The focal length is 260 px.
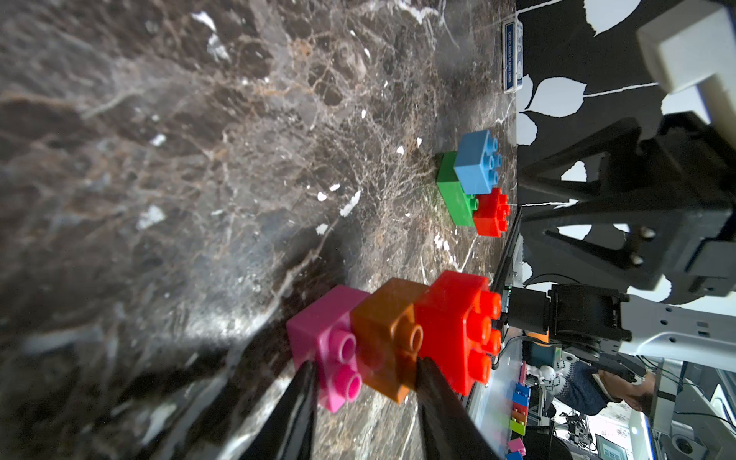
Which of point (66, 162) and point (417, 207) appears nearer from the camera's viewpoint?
point (66, 162)

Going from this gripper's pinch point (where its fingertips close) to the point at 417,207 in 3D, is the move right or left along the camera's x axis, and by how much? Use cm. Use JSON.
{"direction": "right", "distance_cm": 4.1}

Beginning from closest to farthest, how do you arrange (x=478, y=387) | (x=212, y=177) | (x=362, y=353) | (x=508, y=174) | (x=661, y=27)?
1. (x=212, y=177)
2. (x=362, y=353)
3. (x=661, y=27)
4. (x=478, y=387)
5. (x=508, y=174)

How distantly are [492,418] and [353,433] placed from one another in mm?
436

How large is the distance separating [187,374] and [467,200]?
0.687 ft

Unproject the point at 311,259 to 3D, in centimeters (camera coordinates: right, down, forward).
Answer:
(-2.1, 1.4, 10.9)

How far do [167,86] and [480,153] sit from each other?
0.589 ft

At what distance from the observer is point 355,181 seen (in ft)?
0.430

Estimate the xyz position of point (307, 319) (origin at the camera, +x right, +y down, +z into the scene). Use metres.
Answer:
(-0.021, 0.035, 0.099)

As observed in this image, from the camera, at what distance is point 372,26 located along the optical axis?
136mm

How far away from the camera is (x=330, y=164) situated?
0.116m

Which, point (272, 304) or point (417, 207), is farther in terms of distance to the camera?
point (417, 207)

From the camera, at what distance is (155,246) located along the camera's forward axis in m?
0.067

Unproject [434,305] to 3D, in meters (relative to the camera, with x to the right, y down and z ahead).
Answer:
(0.028, 0.029, 0.098)

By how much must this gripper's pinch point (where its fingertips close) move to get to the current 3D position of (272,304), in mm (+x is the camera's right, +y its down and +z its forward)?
(-33, -22, 0)

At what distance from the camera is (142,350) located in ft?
0.216

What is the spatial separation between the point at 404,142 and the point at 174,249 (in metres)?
0.138

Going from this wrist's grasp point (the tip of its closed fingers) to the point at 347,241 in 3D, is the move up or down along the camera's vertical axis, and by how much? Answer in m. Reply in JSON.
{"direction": "up", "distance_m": 0.042}

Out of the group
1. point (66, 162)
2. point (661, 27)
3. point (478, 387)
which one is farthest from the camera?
point (478, 387)

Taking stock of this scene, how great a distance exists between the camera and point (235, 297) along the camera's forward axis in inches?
3.32

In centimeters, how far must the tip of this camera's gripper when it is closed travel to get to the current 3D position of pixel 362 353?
0.5

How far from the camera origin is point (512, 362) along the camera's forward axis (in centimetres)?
61.5

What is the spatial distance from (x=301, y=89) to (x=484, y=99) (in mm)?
304

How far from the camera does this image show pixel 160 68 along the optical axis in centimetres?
6.6

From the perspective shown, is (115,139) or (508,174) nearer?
(115,139)

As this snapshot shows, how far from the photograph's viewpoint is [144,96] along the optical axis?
0.210 feet

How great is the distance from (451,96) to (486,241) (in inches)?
8.20
